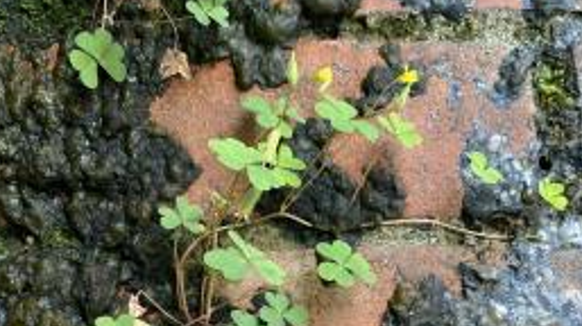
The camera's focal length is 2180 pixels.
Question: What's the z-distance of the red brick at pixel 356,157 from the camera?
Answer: Around 30.0 in.

